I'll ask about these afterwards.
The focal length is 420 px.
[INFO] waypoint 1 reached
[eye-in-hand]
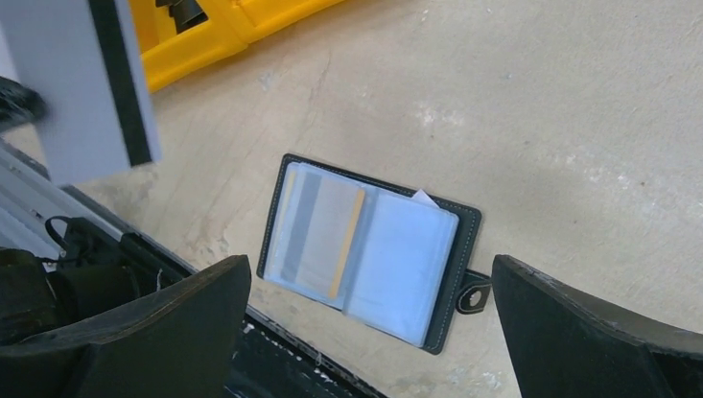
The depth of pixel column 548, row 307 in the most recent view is 10 cm.
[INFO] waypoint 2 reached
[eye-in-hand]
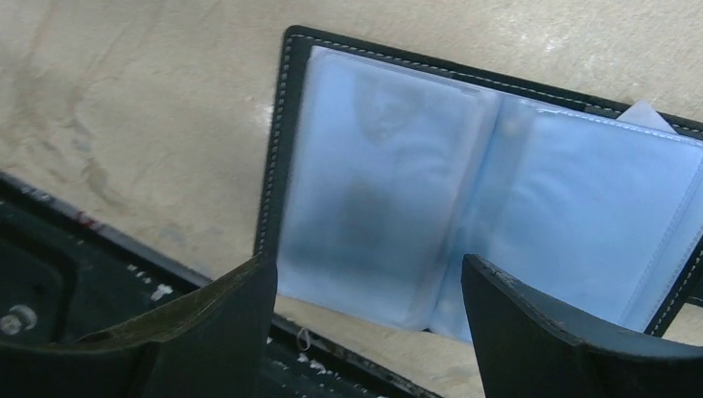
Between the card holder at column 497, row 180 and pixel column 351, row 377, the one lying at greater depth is pixel column 351, row 377.
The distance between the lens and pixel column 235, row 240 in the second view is 18 cm.
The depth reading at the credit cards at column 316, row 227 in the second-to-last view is 31 cm.
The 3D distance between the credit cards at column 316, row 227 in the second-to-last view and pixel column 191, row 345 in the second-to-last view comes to 21 cm.
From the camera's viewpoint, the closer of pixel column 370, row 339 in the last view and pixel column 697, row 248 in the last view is pixel column 697, row 248 in the last view.
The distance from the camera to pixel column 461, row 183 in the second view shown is 14 cm.
